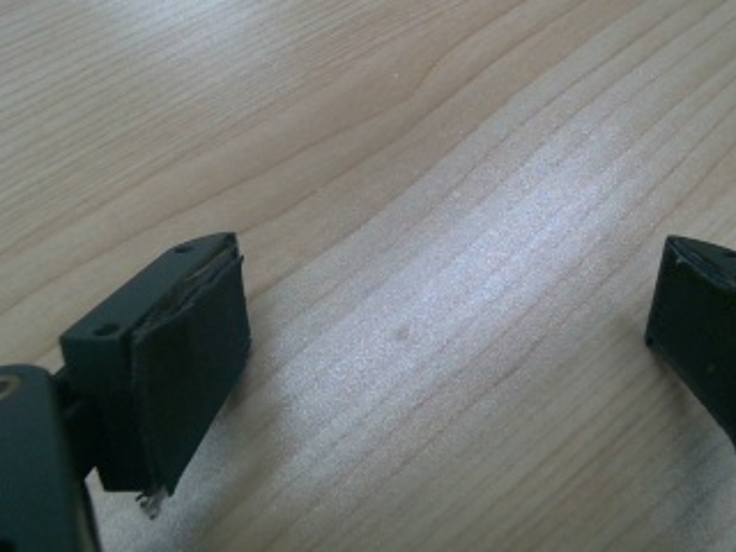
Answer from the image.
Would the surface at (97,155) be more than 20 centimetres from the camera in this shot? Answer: no
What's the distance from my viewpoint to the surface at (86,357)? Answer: approx. 6.5 centimetres
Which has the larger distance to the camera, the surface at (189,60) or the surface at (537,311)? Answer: the surface at (189,60)
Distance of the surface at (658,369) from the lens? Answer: approx. 9.8 centimetres
